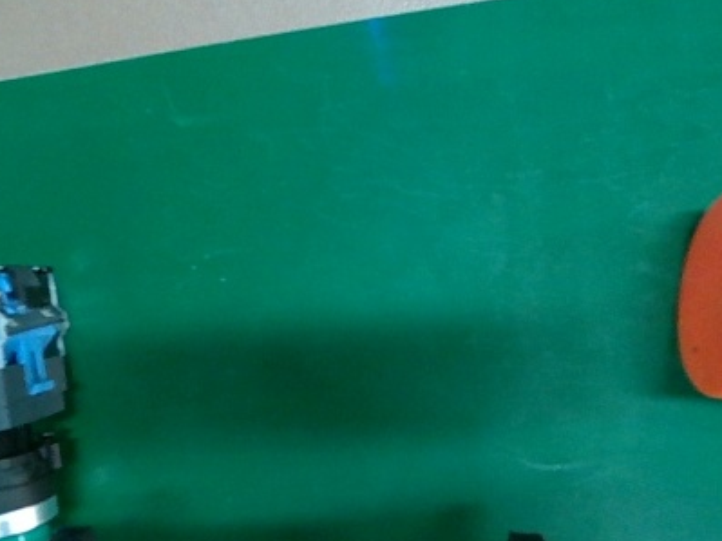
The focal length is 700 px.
dist the surface at (708, 534) to the surface at (109, 364)	159mm
the surface at (189, 357) depth estimate	181mm
Euclidean distance the surface at (0, 319) to the surface at (532, 299)	127mm
real distance the surface at (160, 384) to the surface at (189, 357)	11mm
